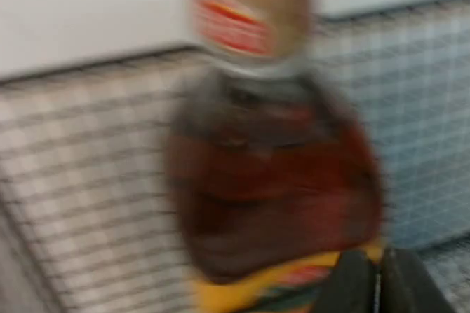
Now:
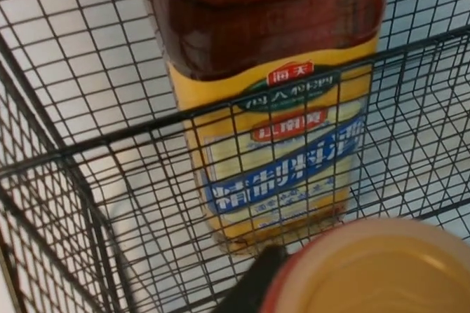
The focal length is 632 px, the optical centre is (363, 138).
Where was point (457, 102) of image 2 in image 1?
[466, 284]
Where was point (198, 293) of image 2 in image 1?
out of view
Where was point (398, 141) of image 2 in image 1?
out of view
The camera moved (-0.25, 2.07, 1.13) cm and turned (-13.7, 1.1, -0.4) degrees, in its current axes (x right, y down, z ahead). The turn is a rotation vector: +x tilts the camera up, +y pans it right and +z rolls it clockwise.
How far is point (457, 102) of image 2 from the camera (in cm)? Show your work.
Same point in image 1: (466, 284)
Lens distortion: small
Corrected for the turn = (466, 284) rotated by (13.7, -1.1, 0.4) degrees = (451, 131)
Parallax in y = 131 - 102 = 29 px
Pixels from centre = 131 - 138 = -7 px
Depth = (focal length * move down - pixels from centre * move ahead) / parallax = (632 * 2.07 - (-7) * 1.13) / 29 = (1308.24 - (-7.91)) / 29 = 1316.15 / 29 = 45.4 cm
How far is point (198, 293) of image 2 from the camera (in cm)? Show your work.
Same point in image 1: out of view, so can't triangulate
Estimated depth ≈ 35.8 cm
